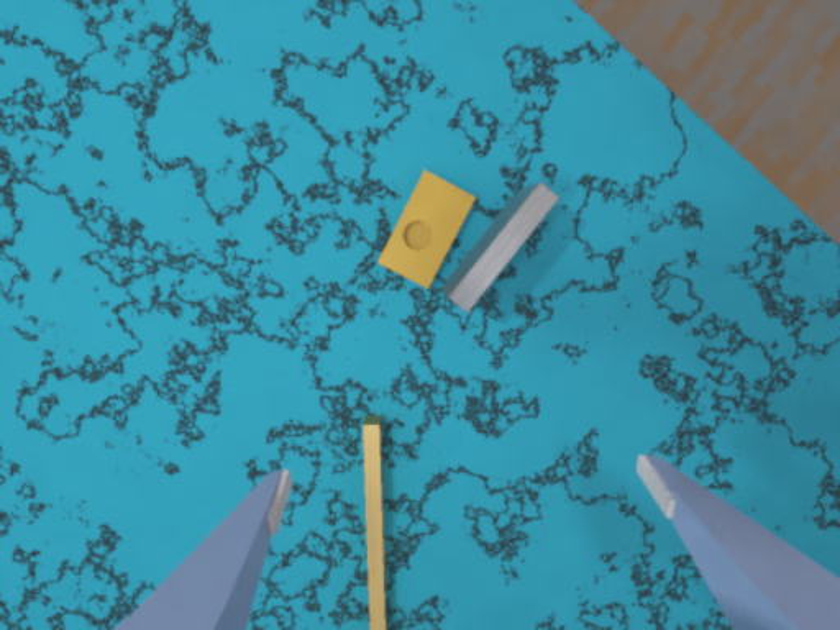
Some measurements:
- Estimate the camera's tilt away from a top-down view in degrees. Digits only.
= 9
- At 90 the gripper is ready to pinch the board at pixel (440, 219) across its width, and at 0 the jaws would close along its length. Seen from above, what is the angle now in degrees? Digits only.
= 60
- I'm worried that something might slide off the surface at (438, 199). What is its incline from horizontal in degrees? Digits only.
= 0
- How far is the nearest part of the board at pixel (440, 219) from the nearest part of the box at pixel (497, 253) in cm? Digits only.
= 0.8
